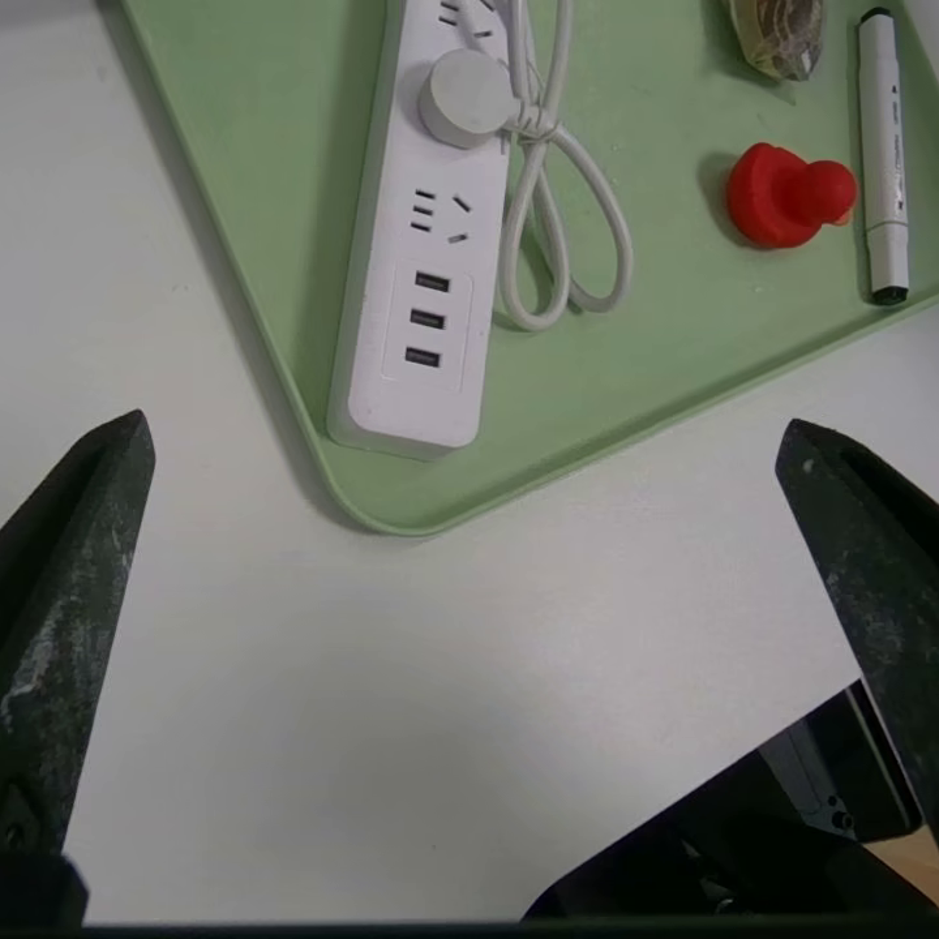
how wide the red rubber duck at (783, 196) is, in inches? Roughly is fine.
The red rubber duck at (783, 196): about 2 in.

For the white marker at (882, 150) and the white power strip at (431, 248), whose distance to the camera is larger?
It's the white marker.

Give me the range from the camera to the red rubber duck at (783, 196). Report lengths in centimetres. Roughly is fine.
36 cm.

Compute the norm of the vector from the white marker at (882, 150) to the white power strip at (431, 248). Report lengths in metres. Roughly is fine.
Roughly 0.26 m in a straight line.

